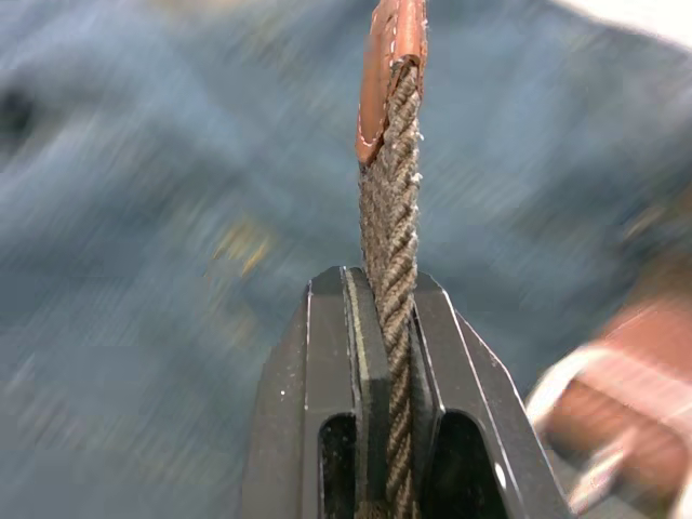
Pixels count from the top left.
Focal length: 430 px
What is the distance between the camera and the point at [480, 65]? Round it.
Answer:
21 cm from the camera.
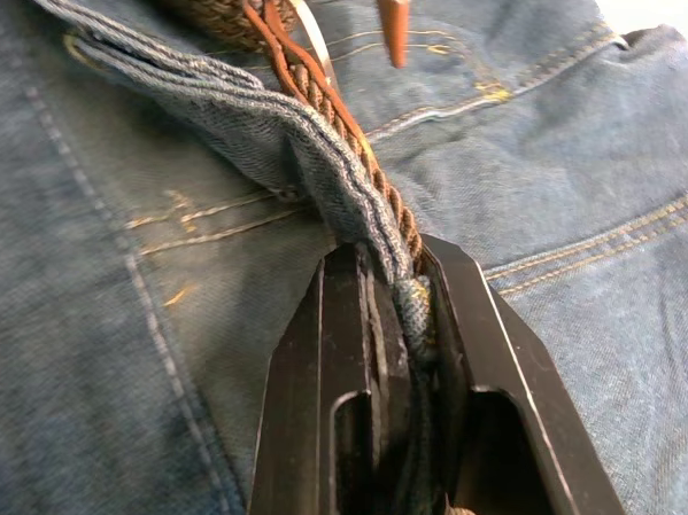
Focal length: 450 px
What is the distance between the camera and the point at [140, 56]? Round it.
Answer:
9 cm from the camera.
